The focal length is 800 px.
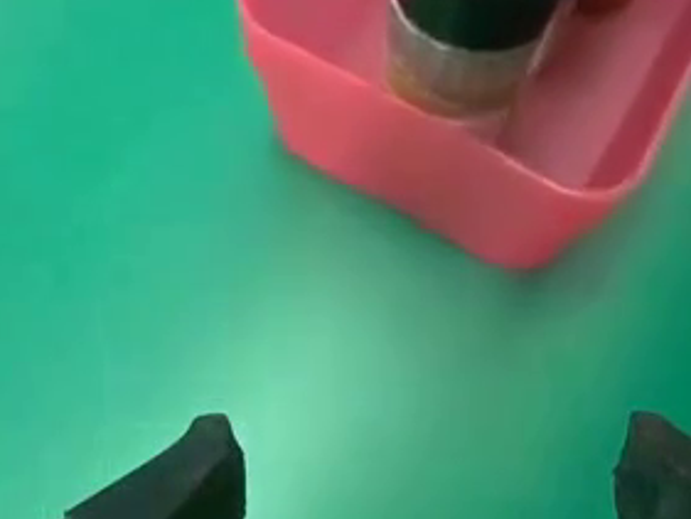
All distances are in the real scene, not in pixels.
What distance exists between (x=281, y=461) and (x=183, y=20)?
0.572 feet

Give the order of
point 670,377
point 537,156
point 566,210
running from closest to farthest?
point 566,210, point 670,377, point 537,156

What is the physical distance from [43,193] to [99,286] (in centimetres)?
4.2

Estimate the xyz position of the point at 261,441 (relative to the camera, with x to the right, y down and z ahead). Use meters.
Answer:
(-0.026, 0.057, 0.247)

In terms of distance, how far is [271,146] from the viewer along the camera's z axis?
0.292 meters

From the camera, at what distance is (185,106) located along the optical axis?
11.73 inches

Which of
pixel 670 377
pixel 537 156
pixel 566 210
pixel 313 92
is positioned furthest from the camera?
pixel 537 156

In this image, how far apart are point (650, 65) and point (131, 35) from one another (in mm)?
200

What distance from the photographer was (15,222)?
27.5 cm

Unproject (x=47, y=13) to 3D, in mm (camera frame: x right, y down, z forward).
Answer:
(-114, -94, 313)

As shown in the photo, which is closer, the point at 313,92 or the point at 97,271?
the point at 313,92

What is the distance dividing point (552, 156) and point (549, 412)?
0.096 meters

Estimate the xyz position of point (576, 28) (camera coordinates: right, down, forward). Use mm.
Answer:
(91, -91, 320)

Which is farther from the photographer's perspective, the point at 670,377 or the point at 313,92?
the point at 670,377

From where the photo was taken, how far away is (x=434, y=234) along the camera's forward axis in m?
0.281

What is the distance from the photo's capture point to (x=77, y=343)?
0.845ft

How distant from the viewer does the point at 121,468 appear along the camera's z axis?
24.1 cm

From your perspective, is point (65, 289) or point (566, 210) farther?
point (65, 289)

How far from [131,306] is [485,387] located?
0.392 feet

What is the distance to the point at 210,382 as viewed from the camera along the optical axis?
0.254 m

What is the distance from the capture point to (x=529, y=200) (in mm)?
224

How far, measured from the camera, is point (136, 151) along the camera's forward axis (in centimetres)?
28.9
